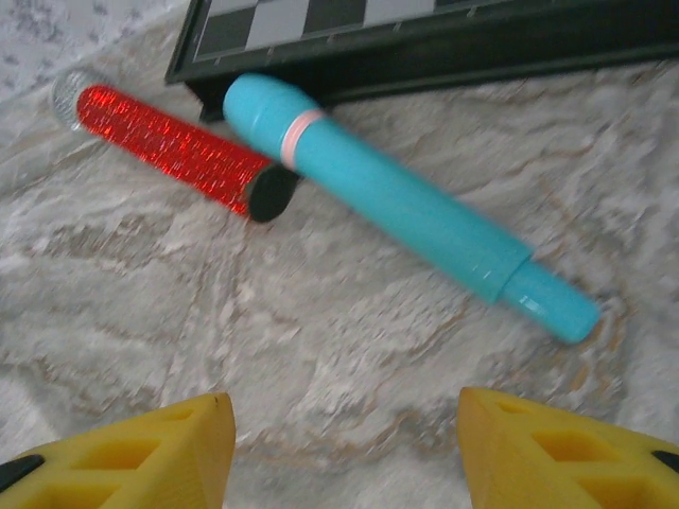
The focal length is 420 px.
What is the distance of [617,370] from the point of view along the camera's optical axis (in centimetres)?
17.4

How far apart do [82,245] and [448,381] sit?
28.3cm

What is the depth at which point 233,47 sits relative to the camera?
26.8cm

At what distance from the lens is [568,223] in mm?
202

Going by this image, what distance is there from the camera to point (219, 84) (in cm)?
27.6

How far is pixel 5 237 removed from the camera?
13.71 inches

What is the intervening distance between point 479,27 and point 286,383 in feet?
0.69

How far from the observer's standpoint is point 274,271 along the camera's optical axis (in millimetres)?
249

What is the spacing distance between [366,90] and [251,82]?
0.235 ft

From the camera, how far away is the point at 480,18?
0.21 meters

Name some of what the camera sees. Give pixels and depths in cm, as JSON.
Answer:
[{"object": "turquoise marker", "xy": [403, 207], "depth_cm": 20.0}]

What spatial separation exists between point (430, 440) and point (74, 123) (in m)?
0.34

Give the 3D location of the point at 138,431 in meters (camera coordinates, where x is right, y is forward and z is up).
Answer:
(-0.036, 0.073, -0.031)

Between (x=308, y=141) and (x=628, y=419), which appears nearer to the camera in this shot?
(x=628, y=419)

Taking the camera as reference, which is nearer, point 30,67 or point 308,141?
point 308,141

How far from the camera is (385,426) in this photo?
7.77 inches

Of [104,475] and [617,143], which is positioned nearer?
[104,475]

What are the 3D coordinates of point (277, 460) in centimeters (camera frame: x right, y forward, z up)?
(-3.2, 20.8, -10.4)
